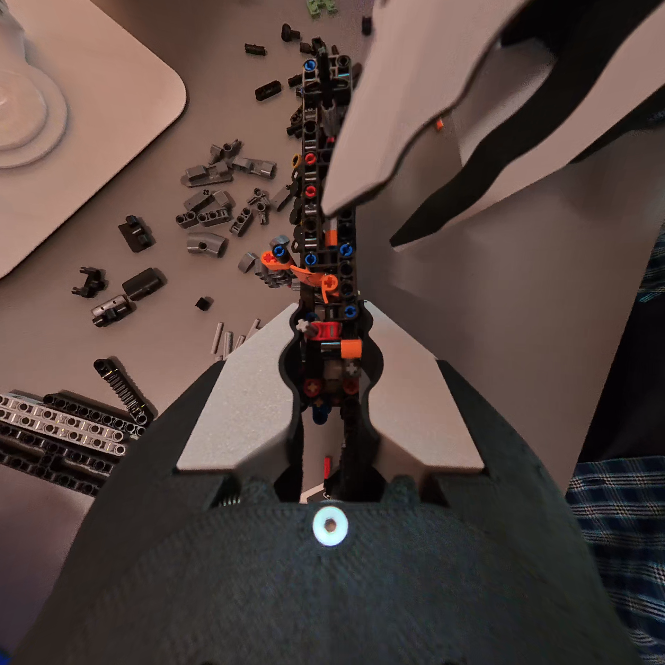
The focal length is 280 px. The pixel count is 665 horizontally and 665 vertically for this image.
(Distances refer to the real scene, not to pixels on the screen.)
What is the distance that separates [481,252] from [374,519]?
0.25m

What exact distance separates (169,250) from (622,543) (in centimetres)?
40.9

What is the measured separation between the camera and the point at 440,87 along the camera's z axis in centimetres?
7.0

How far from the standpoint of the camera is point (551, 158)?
0.302 ft

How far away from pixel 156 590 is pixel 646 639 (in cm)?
31.3

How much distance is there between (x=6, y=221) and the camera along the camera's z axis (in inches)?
7.94

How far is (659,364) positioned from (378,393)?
27.6 cm

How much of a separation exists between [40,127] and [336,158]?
10.33 inches

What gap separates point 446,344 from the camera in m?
0.23

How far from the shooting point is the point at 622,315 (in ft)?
0.81

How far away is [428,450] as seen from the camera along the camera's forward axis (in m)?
0.07

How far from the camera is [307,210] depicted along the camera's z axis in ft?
0.40

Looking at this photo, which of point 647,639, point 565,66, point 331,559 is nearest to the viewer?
point 331,559

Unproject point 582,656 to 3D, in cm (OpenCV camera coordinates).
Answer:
(3.3, 4.2, 3.7)

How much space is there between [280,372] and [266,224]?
6.74 inches

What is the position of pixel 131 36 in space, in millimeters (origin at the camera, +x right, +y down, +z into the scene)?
(-163, -239, 226)

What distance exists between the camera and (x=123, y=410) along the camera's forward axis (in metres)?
0.20

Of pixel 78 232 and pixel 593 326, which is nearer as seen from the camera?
pixel 78 232

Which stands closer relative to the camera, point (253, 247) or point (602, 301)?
point (253, 247)

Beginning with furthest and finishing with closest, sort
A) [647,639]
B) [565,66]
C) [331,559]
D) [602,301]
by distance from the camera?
[602,301], [647,639], [565,66], [331,559]

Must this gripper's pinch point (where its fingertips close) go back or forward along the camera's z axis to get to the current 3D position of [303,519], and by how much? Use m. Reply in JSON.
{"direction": "back", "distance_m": 0.102}

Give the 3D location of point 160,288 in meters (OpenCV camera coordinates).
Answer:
(-0.131, -0.033, 0.212)

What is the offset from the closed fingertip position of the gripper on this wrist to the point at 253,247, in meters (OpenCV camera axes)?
(-0.063, -0.053, 0.071)

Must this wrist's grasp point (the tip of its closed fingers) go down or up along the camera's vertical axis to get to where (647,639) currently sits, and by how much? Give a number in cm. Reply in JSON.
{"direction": "down", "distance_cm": 21.4}

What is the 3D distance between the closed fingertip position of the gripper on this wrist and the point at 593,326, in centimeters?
24.6

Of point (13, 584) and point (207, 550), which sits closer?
point (207, 550)

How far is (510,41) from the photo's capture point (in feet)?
0.32
